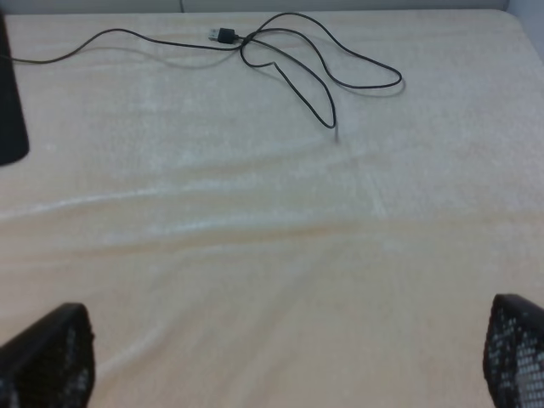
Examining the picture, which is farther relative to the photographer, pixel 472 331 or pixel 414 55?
pixel 414 55

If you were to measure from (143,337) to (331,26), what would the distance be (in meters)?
0.420

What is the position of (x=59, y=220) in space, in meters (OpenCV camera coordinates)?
(-0.178, 0.011, 0.437)

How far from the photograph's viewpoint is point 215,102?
0.524 meters

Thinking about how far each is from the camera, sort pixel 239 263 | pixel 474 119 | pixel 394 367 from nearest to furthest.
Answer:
pixel 394 367 < pixel 239 263 < pixel 474 119

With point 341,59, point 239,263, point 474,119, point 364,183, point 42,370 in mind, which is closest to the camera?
point 42,370

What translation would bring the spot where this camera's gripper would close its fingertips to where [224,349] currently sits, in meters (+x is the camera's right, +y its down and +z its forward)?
(-0.037, 0.072, 0.253)

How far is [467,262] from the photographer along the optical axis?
1.379ft

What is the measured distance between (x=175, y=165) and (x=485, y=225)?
0.280 m

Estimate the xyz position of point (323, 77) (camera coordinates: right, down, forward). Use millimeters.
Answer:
(57, -139, 552)

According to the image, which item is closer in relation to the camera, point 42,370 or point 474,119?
point 42,370

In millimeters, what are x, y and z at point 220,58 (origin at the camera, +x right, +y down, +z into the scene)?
(-54, -164, 566)

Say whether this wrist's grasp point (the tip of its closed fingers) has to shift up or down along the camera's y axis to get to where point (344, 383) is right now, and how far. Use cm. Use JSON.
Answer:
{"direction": "down", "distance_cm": 9.2}

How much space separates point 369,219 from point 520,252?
0.125 meters

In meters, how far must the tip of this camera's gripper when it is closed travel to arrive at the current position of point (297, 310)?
0.276

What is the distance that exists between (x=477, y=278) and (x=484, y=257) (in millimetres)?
22

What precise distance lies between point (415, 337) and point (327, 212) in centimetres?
12.6

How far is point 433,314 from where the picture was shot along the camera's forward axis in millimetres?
392

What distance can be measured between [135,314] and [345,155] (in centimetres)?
23.9

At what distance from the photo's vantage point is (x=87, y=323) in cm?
11.7

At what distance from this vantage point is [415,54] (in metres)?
0.579

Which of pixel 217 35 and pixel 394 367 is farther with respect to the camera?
pixel 217 35

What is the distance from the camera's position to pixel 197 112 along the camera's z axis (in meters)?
0.516

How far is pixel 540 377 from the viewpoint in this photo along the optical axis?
102 mm

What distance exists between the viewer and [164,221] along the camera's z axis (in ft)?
1.436

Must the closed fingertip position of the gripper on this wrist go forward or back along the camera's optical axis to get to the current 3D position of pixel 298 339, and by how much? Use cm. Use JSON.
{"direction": "forward", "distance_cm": 25.8}

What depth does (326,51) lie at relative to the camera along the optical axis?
579mm
